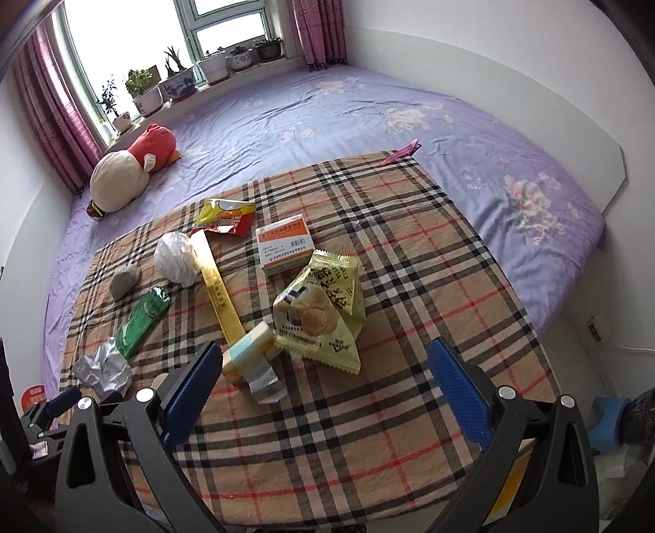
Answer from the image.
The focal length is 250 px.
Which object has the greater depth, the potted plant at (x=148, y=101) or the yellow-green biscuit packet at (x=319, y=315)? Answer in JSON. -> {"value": "potted plant"}
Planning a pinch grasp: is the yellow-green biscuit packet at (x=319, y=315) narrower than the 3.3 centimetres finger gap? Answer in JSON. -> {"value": false}
